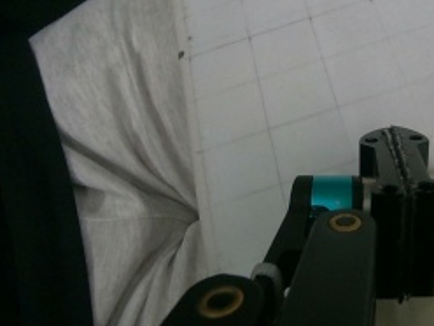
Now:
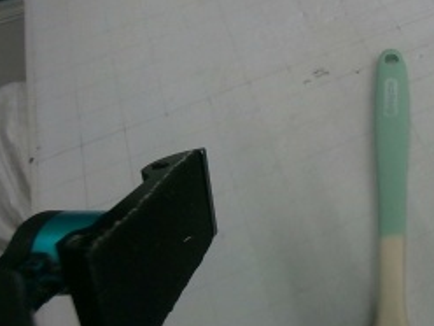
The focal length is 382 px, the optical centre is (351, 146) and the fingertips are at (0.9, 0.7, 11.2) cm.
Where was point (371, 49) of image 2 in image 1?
out of view
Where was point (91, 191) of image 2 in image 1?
[270, 100]
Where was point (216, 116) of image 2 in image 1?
out of view
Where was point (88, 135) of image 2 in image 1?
[258, 24]
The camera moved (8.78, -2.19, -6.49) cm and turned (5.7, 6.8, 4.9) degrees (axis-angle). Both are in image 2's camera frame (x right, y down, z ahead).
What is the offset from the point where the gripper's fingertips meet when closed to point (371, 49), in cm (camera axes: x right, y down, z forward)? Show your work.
Same point in image 1: out of view, so can't triangulate
Depth by eye ≈ 22.1 cm
Right of the camera = (x − centre x) × depth / focal length = (371 − 351) × 22.1 / 382 = 1.2 cm
Down from the camera = (y − centre y) × depth / focal length = (49 − 146) × 22.1 / 382 = -5.6 cm
Offset = (right, down, depth) − fingertips = (1.2, -5.6, 22.1) − (0.9, 0.7, 11.2) = (0.3, -6.3, 10.9) cm
Between the fingers? no
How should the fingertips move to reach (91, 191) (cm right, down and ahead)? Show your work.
Same point in image 1: (270, 100)
Lens distortion: small
Without the rotation = (270, 100) rotated by (-5.7, -6.8, -4.9) degrees = (220, 147)
Disparity in x = 220 − 91 = 129 px
Pixels from centre = 220 − 351 = -131 px
Depth = (focal length × move right − pixels from centre × move ahead) / disparity = (382 × 8.78 − (-131) × (-6.49)) / 129 = (3353.96 − 850.19) / 129 = 2503.77 / 129 = 19.4 cm
Right of the camera = (x − centre x) × depth / focal length = (91 − 351) × 19.4 / 382 = -13.2 cm
Down from the camera = (y − centre y) × depth / focal length = (191 − 146) × 19.4 / 382 = 2.3 cm
Offset = (right, down, depth) − fingertips = (-13.2, 2.3, 19.4) − (0.9, 0.7, 11.2) = (-14.1, 1.6, 8.2) cm
Between the fingers? no
